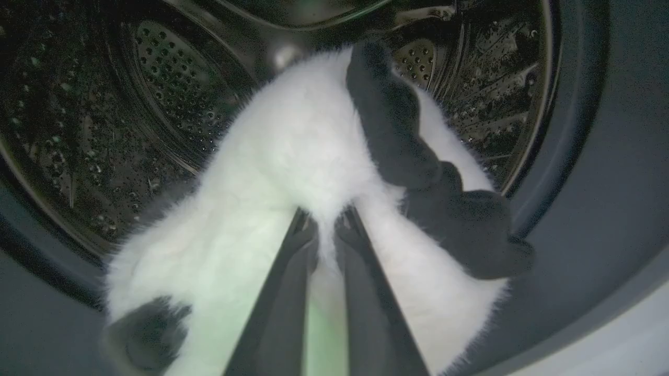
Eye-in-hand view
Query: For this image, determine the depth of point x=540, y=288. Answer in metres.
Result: It's about 0.143 m away.
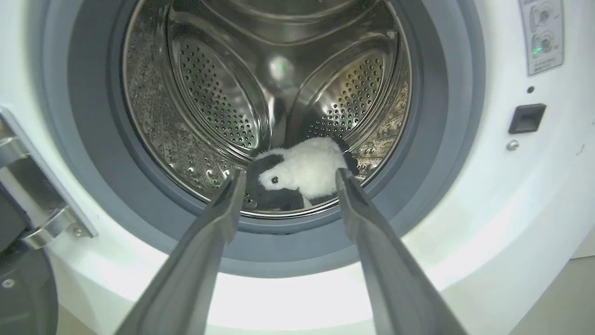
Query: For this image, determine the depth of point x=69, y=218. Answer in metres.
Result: It's about 0.220 m away.
